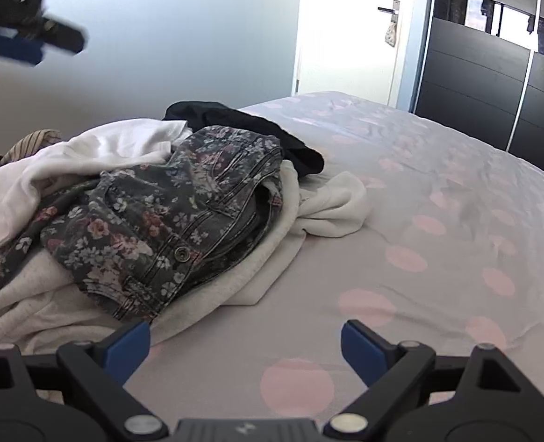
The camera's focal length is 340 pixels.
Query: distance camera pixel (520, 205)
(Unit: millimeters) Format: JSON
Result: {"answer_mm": 802}
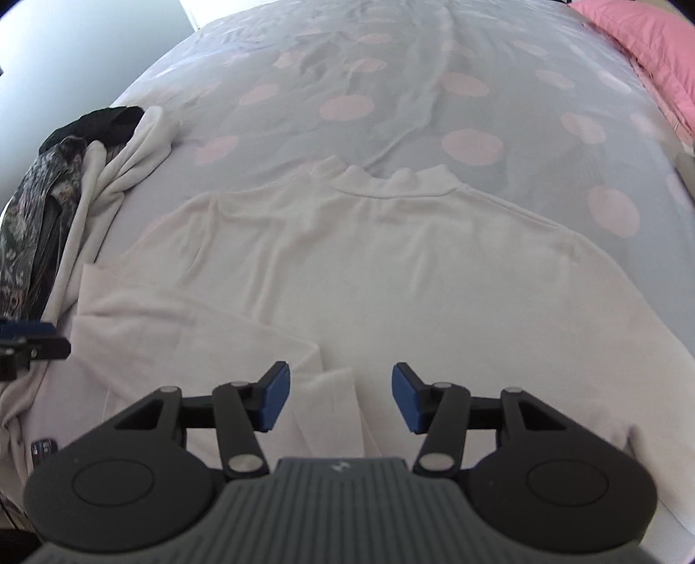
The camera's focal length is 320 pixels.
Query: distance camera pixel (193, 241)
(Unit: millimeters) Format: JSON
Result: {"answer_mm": 317}
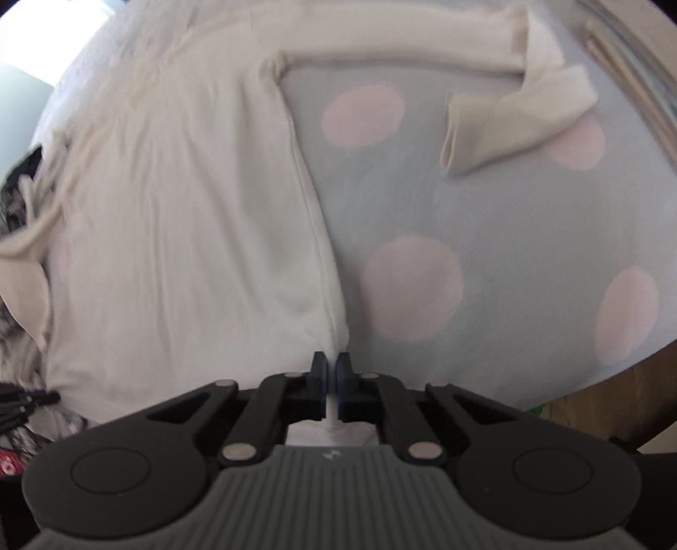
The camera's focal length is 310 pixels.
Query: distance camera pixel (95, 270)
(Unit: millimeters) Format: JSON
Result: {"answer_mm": 337}
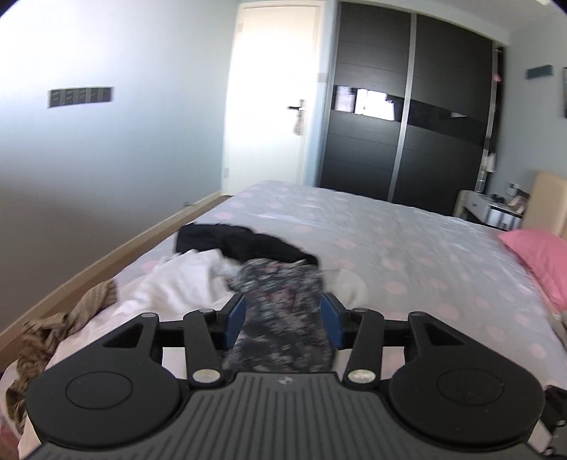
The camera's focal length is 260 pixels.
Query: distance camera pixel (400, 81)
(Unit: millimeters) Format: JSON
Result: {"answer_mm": 1951}
